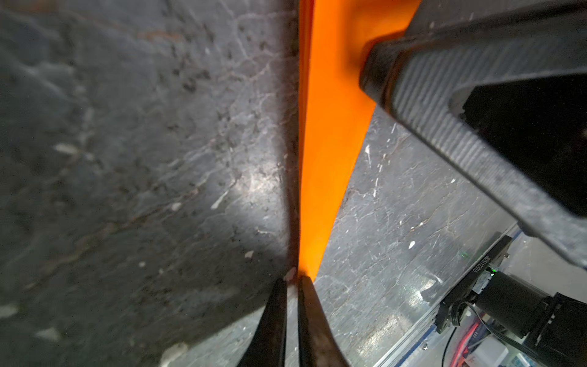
What's the sideways correction so the jaws line up with the orange sheet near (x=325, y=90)? No need to be exact.
Right: 12 millimetres.
Measure how far the orange sheet sits above or below the gripper's centerline in the wrist view. No need to be exact.
Up: 80 millimetres.
Can you tell how far the orange sheet is from the camera? No need to be exact.
68 millimetres.
